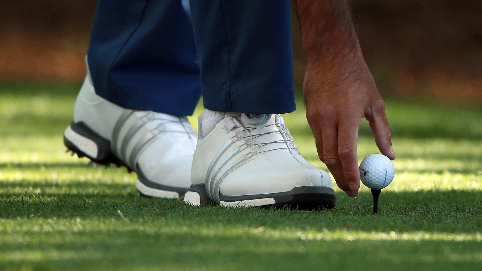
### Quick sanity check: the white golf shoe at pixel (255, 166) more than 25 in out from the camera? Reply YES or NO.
YES

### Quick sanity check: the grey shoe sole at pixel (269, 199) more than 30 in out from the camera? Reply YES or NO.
YES

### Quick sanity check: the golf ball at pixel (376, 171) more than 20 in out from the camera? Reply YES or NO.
YES

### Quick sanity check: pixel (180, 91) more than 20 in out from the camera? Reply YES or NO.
YES

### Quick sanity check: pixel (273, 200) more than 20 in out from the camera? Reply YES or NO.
YES

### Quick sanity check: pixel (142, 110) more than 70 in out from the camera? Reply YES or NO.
NO

